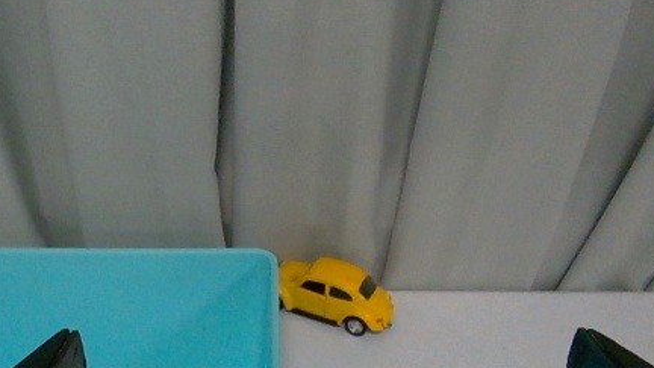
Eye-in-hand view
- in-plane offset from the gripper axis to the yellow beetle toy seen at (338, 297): Right 4.8 centimeters, then down 21.7 centimeters.
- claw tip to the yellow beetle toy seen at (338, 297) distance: 36.0 centimeters.
